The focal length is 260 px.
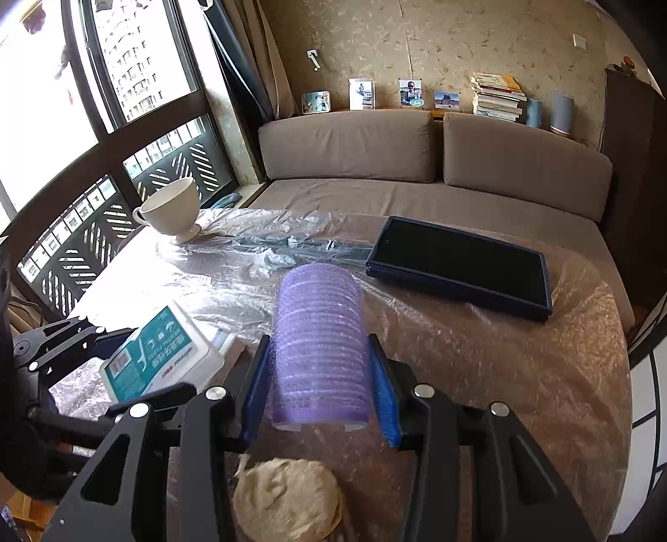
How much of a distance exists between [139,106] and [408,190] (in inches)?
53.91

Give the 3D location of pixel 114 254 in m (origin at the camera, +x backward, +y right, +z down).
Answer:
(-0.937, -1.055, -0.092)

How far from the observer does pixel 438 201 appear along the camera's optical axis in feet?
3.352

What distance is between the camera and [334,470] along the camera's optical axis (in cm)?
11.5

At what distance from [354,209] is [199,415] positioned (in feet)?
3.476

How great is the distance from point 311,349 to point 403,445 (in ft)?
0.151

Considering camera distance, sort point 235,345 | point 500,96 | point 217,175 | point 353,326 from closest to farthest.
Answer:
point 353,326 → point 235,345 → point 500,96 → point 217,175

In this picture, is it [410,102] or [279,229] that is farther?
[410,102]

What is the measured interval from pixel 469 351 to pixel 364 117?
118.0cm

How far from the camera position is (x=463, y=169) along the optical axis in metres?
1.015

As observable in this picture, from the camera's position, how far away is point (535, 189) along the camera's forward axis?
2.922 feet

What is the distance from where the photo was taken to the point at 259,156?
1393 millimetres

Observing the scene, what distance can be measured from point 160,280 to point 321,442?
0.855ft

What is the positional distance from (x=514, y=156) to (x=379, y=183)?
26.13 inches

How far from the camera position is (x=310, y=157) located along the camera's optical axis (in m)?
1.276

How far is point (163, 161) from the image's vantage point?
1.103 m

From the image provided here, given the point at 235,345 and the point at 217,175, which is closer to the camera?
the point at 235,345

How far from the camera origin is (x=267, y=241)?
274 mm

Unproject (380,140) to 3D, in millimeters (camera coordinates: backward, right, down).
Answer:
(-1090, 222, -601)

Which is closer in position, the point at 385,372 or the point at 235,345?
the point at 385,372

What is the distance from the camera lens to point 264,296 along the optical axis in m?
0.219

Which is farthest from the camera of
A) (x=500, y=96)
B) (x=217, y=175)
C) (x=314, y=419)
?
(x=217, y=175)

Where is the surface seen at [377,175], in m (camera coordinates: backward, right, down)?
(-1.202, 0.215, -0.463)
